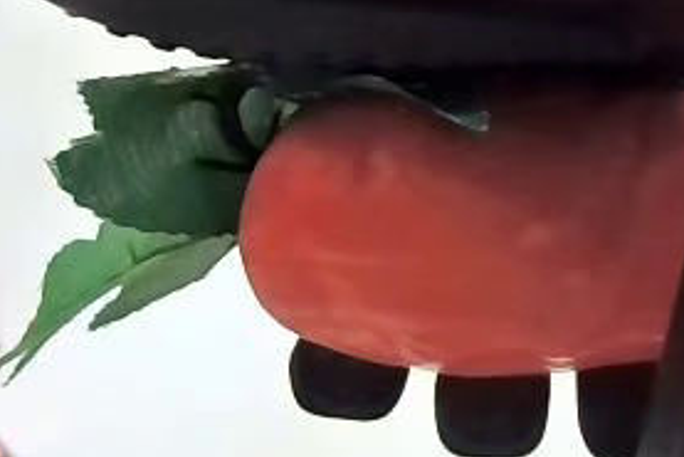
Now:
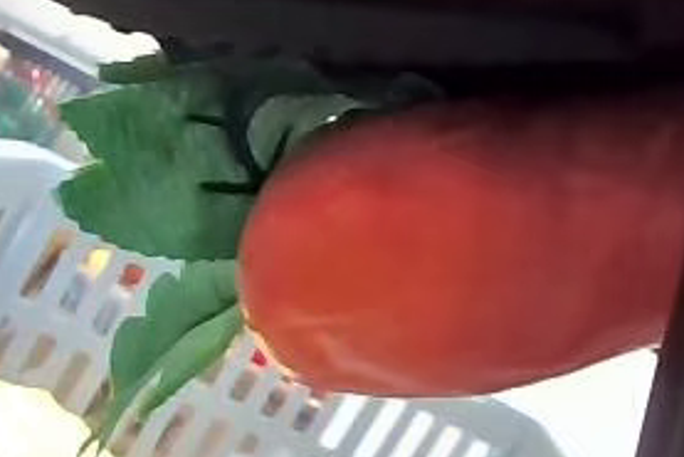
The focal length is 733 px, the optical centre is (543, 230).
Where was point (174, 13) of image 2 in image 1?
on the gripper
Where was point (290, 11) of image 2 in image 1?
on the gripper
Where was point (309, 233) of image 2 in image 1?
moved
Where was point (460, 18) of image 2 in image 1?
on the gripper
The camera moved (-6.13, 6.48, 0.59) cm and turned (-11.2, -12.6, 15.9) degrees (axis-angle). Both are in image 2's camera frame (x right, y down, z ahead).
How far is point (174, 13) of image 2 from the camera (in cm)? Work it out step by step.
Match in image 1: it moves with the camera, so can't triangulate
Depth ≈ 6.2 cm
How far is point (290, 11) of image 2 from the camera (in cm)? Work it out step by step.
Match in image 1: it moves with the camera, so can't triangulate
Depth ≈ 6.2 cm
